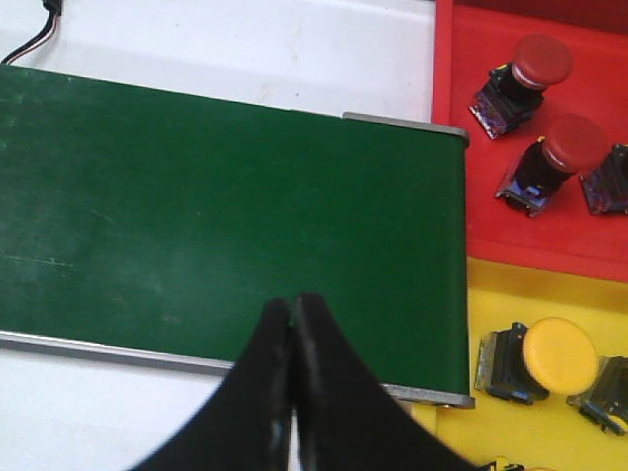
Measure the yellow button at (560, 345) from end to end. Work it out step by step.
Actual size: about 3.7 cm
Opposite edges: (560, 318), (560, 393)
Apparent size = 393 - 318 = 75 px
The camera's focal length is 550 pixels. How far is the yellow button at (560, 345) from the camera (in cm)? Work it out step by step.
Depth = focal length * actual size / apparent size = 550 * 3.7 / 75 = 27.1 cm
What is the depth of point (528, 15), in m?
0.467
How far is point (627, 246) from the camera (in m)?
0.390
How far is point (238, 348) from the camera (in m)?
0.273
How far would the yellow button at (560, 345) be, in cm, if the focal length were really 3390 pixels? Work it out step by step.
Depth = focal length * actual size / apparent size = 3390 * 3.7 / 75 = 167.2 cm
